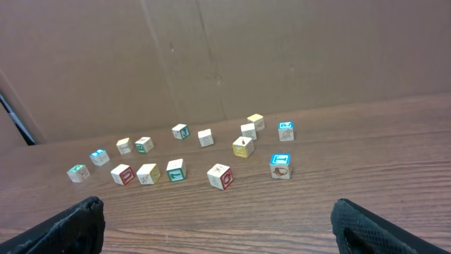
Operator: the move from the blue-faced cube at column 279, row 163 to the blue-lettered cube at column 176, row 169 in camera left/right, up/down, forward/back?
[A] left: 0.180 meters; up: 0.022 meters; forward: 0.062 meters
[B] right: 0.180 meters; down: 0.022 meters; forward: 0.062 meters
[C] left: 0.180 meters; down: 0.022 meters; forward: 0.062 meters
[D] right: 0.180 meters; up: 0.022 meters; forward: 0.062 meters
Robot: C
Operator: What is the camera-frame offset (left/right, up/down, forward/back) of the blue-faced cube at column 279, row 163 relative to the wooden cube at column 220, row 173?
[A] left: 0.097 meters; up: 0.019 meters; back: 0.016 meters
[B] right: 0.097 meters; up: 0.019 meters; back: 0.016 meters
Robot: B
